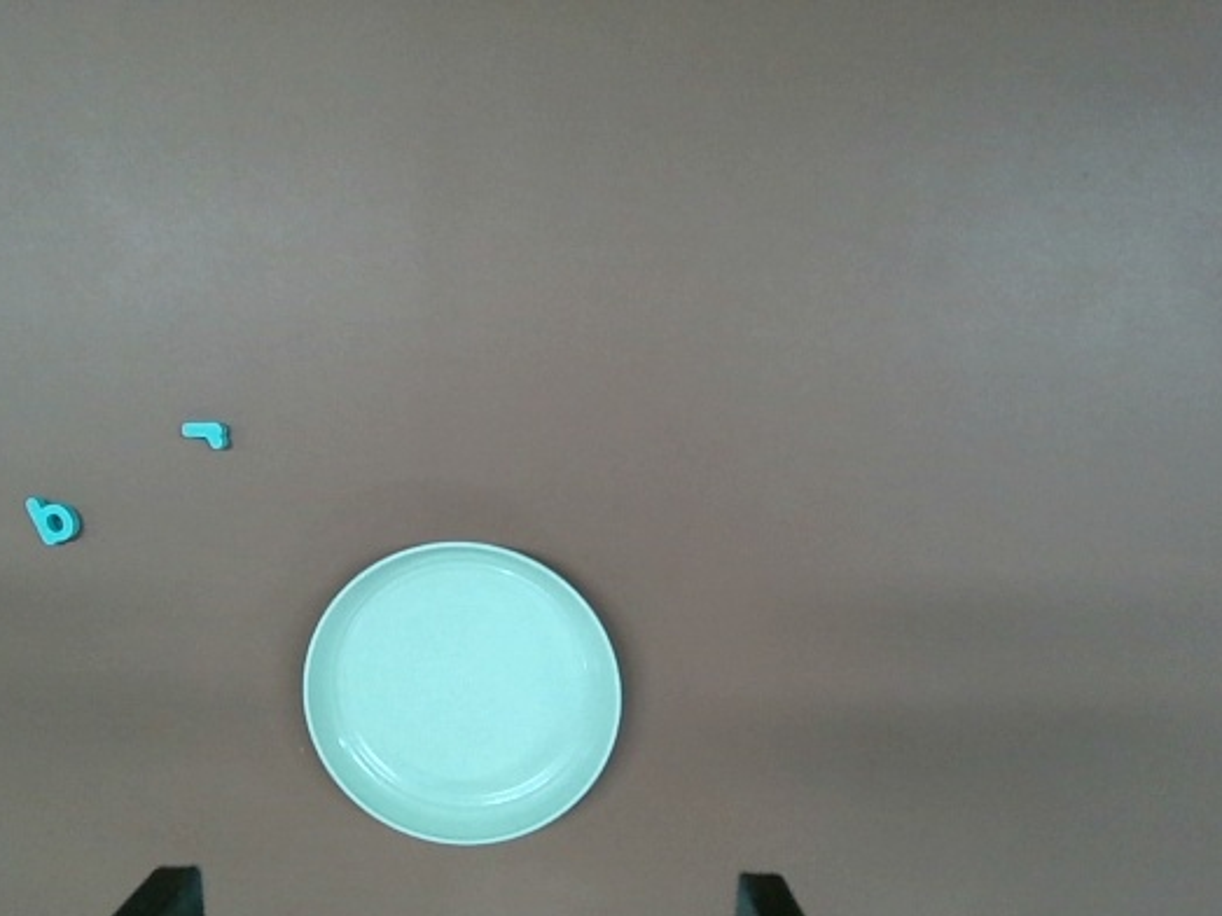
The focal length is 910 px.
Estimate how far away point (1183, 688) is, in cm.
56.2
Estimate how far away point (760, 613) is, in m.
0.566
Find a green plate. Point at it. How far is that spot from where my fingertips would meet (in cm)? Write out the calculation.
Where the fingertips would meet: at (478, 893), depth ≈ 16.4 cm
Green plate: at (463, 678), depth ≈ 58.0 cm
Forward = object depth − fingertip depth = 58.0 − 16.4 = 41.6 cm
Right of the fingertips ≈ -3.7 cm
Down from the fingertips ≈ 1.3 cm
Total distance = √(forward² + right² + down²) = √(41.6² + (-3.7)² + 1.3²) = 41.8 cm
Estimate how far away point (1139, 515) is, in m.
0.543
